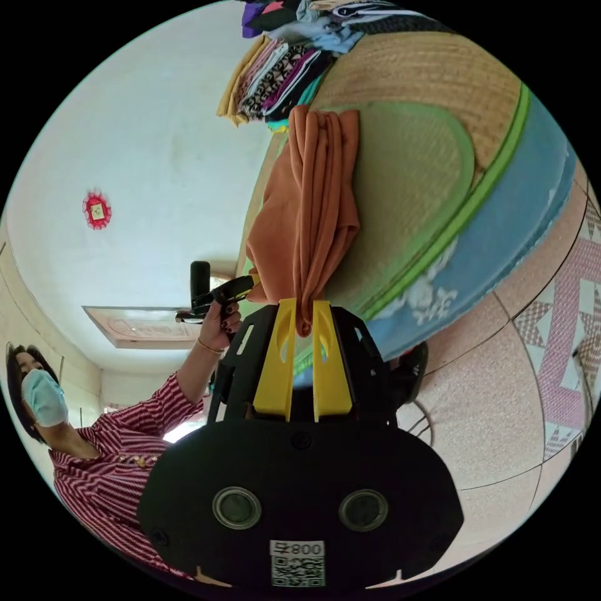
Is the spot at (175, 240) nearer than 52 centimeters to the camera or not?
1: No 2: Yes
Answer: 1
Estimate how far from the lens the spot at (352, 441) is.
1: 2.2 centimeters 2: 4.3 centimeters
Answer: 2
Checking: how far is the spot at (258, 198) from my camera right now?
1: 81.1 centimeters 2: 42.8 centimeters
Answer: 1
